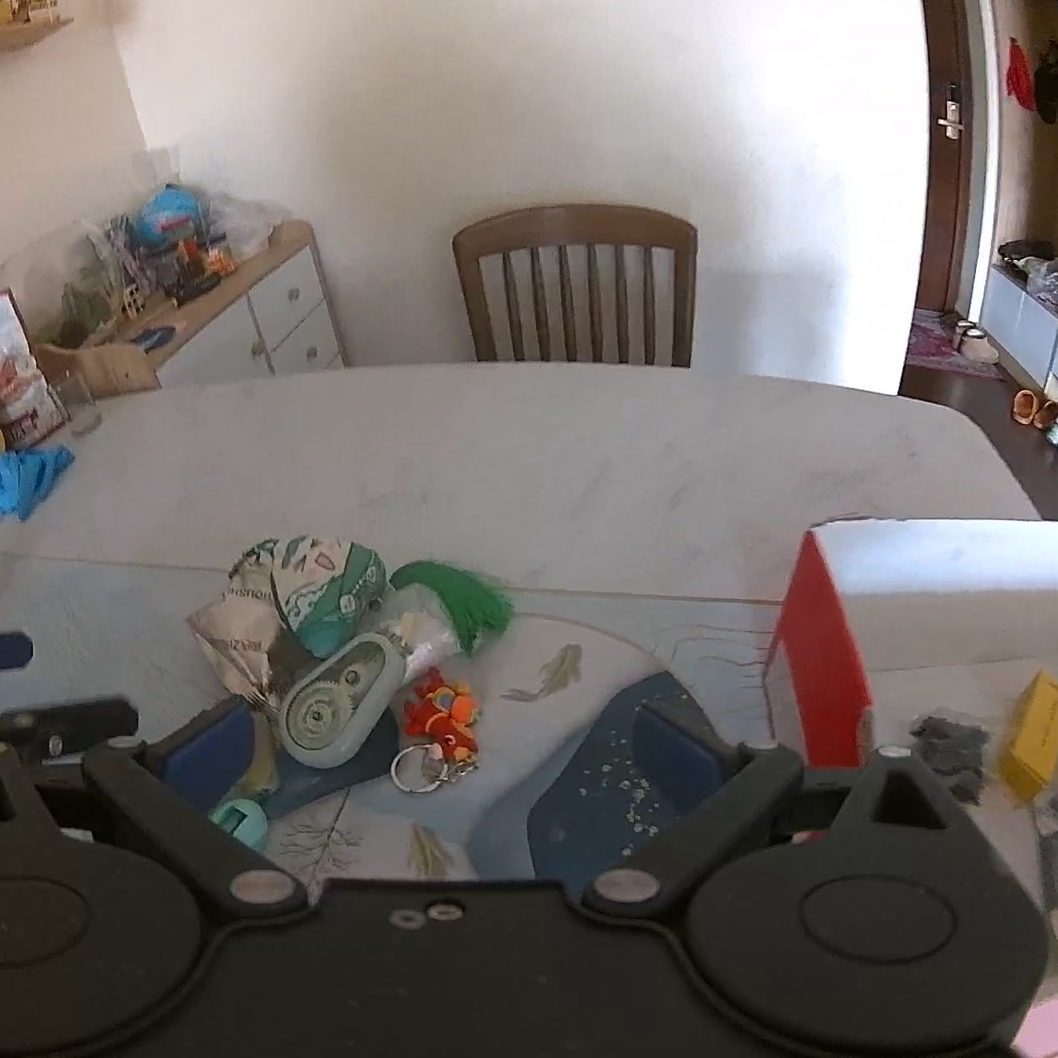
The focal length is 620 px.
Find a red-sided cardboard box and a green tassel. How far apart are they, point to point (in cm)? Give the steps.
Red-sided cardboard box: pixel (904, 619), depth ≈ 25.5 cm
Green tassel: pixel (475, 603), depth ≈ 34.3 cm
Gap across the image ≈ 22.0 cm
Depth gap = 34.3 - 25.5 = 8.8 cm
Total distance = √(gap across the image² + depth gap²) = √(22.0² + 8.8²) = 23.7 cm
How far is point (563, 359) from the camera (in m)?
1.19
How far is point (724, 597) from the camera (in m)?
0.35
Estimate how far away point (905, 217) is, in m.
0.81
